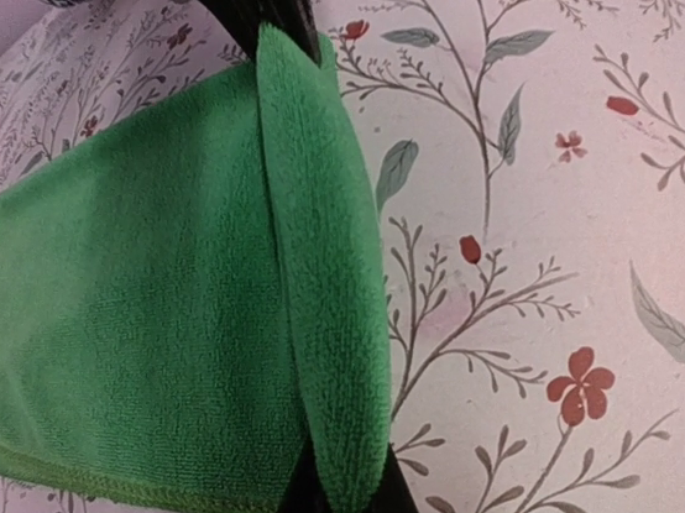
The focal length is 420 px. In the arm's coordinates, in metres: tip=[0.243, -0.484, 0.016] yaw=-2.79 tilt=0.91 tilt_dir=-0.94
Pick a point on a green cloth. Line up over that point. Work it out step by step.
Green cloth: at (172, 318)
Where the gripper would land: (361, 438)
Gap right in the picture ≈ -0.061 m
Gap up in the picture ≈ 0.034 m
Picture right, in the arm's axes = (cos(yaw), sin(yaw)) = (cos(-2.79), sin(-2.79)) = (-0.939, -0.344)
Picture up, in the arm's axes = (-sin(yaw), cos(yaw)) = (0.344, -0.939)
Move = gap right × picture right + gap up × picture up = -0.061 × (-0.939, -0.344) + 0.034 × (0.344, -0.939) = (0.069, -0.011) m
Target = tip + move = (0.243, -0.484) + (0.069, -0.011) = (0.312, -0.495) m
Distance to move = √(0.069² + (-0.011)²) = 0.070 m
Lined up before the move (within 0.02 m)? 0.070 ≥ 0.02, so no
